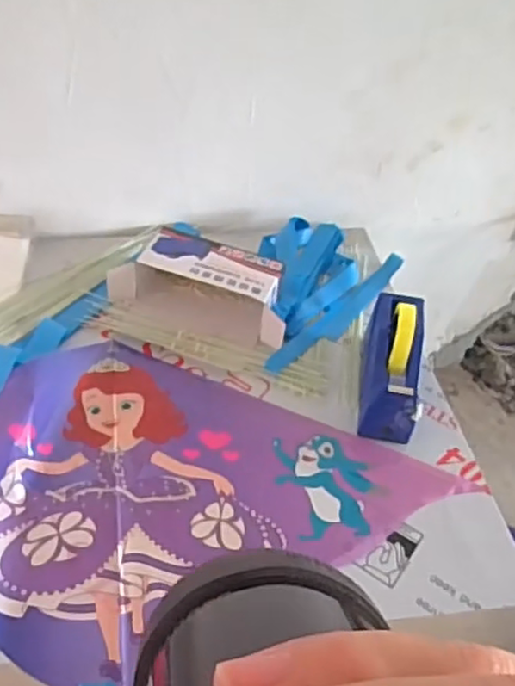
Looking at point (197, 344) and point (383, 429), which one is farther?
point (197, 344)

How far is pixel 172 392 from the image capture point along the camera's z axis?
938 mm

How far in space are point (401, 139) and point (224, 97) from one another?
0.310 m

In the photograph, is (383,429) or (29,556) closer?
(29,556)

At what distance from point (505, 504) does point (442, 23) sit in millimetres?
883

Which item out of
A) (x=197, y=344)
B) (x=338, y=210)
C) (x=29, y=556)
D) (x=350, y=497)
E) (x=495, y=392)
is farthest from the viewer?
(x=495, y=392)

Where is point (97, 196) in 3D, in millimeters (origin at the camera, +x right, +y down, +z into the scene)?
(-265, -237, 1124)

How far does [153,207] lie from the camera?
117.3cm

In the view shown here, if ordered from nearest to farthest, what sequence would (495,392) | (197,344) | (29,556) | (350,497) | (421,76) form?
1. (29,556)
2. (350,497)
3. (197,344)
4. (421,76)
5. (495,392)

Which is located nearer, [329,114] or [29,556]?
[29,556]

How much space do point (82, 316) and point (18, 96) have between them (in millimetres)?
328

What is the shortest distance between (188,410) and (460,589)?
40.9cm

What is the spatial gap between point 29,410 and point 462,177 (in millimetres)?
856

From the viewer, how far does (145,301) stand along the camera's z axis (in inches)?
42.13

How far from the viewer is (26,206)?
109.9 cm

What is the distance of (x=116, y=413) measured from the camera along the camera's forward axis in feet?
2.948

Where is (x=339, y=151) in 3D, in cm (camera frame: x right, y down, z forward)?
(13.2, -31.3, 118.3)

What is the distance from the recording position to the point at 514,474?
144.1 cm

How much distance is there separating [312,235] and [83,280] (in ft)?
1.309

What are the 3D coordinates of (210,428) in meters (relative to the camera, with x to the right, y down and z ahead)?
(-0.064, 0.117, 0.903)

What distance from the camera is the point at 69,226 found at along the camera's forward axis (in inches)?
45.02

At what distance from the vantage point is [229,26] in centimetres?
102.1

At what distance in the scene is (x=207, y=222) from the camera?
3.995 feet
